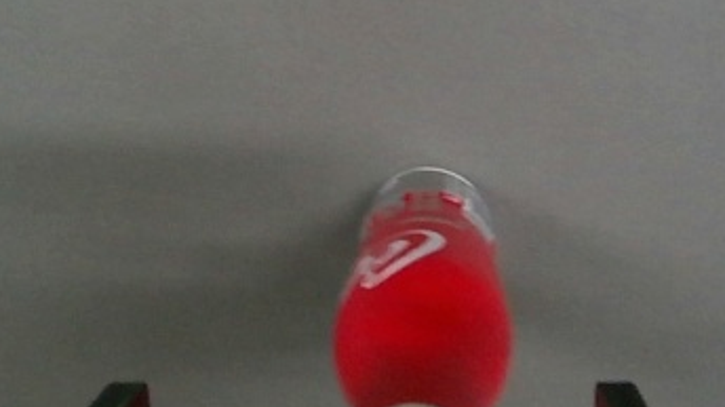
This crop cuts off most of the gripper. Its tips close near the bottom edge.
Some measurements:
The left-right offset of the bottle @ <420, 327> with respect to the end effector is 0.011 m right.
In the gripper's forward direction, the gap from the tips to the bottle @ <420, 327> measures 0.050 m.
